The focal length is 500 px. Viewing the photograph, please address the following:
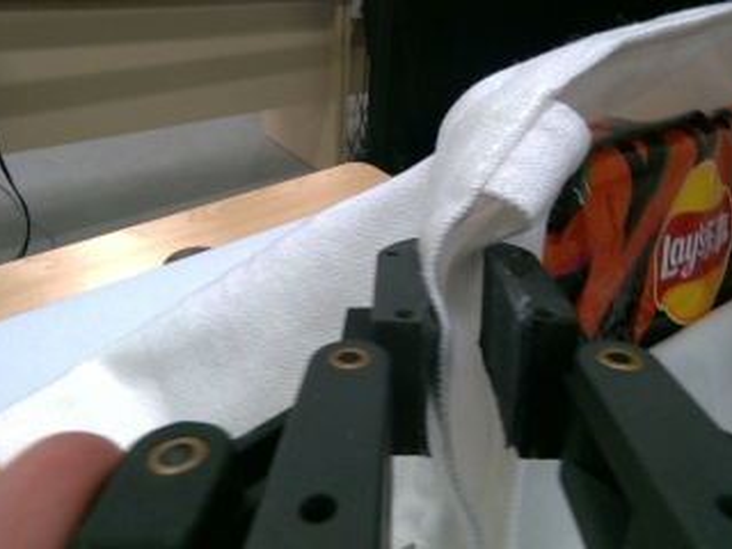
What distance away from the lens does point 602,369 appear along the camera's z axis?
6.7 cm

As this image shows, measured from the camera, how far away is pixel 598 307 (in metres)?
0.143

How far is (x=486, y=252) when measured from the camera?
0.098 metres

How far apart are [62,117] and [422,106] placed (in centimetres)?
97.6

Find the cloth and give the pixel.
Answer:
(296, 332)

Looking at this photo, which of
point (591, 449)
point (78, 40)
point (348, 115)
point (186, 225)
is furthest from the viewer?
point (348, 115)

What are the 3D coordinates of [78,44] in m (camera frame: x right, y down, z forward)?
(-0.710, -0.572, 1.282)

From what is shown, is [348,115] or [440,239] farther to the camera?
[348,115]

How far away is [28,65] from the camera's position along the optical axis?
124.0cm

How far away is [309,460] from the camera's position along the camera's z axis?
0.185 ft

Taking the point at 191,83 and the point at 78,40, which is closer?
the point at 78,40

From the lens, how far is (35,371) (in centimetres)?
30.6

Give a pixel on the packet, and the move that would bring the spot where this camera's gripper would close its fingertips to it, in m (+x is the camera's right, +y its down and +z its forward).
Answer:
(662, 241), offset (0.078, -0.013, 0.042)

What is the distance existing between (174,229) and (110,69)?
1.140m

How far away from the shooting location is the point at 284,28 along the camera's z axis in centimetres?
161.2

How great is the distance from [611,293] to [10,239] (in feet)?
5.744

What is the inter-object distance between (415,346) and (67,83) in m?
1.533

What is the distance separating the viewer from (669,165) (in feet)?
0.486

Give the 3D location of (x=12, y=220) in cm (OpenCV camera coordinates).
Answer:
(-100.0, -15.3, 148.1)
